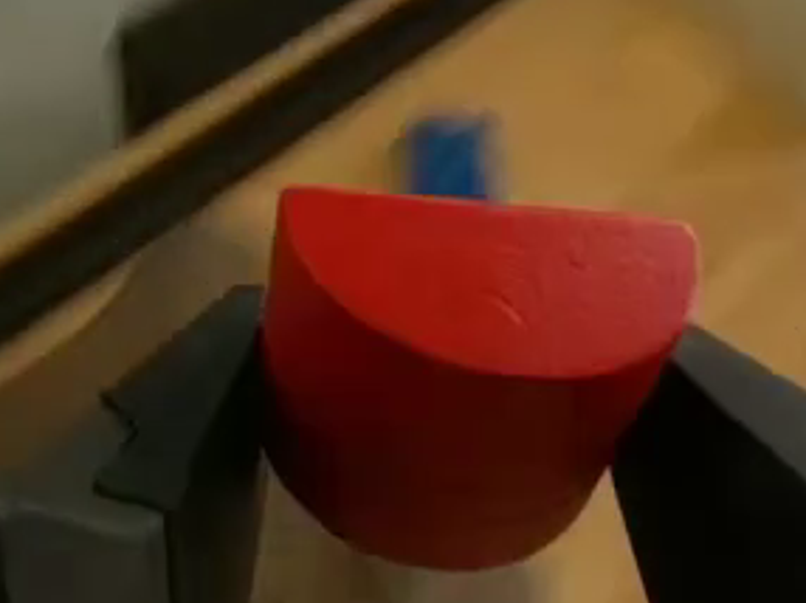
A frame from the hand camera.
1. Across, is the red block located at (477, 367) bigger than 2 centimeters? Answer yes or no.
yes
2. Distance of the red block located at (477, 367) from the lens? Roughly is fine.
7 centimeters
